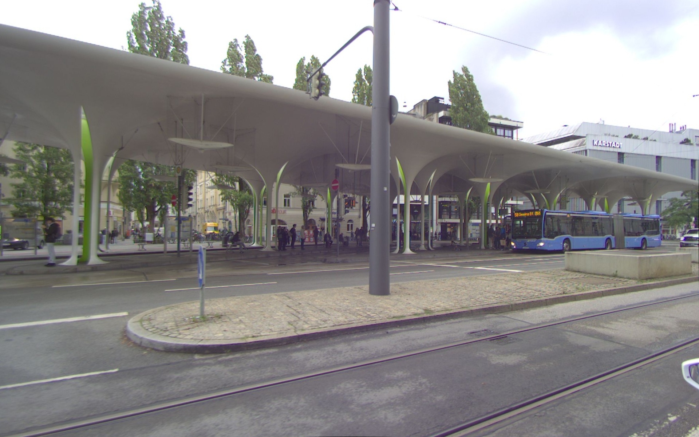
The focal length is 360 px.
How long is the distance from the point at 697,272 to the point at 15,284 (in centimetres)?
1995

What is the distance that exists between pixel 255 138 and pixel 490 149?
15.2 m

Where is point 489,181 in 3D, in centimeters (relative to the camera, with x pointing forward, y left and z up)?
(2955, -1135, 313)

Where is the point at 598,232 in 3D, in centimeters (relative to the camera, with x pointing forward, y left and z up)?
(2736, -1882, -81)

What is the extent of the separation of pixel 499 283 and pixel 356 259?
10.4 meters

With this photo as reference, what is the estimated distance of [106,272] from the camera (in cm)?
1259

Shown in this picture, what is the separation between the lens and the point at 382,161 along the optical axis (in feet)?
23.2

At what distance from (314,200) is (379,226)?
161 ft

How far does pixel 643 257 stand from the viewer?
10377mm

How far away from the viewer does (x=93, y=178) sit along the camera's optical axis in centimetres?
1457

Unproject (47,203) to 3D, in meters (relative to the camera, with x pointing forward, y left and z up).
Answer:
(47.46, 40.34, 2.33)

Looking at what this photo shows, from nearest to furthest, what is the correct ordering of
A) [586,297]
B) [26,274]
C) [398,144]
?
1. [586,297]
2. [26,274]
3. [398,144]

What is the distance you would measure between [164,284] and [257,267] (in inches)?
205

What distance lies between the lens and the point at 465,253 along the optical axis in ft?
71.0

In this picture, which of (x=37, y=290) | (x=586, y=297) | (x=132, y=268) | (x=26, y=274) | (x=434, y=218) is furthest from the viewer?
(x=434, y=218)

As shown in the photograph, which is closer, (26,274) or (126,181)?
(26,274)

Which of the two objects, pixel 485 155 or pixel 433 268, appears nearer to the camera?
pixel 433 268

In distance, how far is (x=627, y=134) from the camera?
77.9 meters

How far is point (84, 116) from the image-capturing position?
1361 centimetres

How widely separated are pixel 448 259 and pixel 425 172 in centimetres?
1155

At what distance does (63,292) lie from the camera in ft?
25.7

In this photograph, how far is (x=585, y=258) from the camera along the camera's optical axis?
11.2 meters

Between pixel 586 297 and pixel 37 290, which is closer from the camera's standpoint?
pixel 586 297
